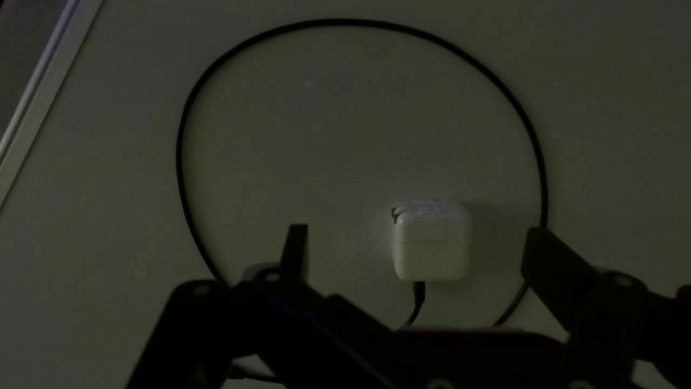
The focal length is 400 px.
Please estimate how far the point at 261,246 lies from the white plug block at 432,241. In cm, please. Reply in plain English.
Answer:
The 3D distance between the point at 261,246 and the white plug block at 432,241 comes to 11.3 centimetres.
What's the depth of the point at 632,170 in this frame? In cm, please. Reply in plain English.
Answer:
The camera's distance to the point at 632,170 comes out to 25.3 centimetres.
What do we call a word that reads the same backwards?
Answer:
It is called a palindrome.
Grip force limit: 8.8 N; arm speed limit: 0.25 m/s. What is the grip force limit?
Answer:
The grip force limit is 8.8 N.
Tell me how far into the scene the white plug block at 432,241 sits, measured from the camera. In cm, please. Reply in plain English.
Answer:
The distance from the camera to the white plug block at 432,241 is 23.5 centimetres.
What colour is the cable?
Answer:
Black.
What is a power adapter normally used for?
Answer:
Charging or powering electronic devices.
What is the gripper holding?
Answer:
The gripper doesn't appear to be holding anything.
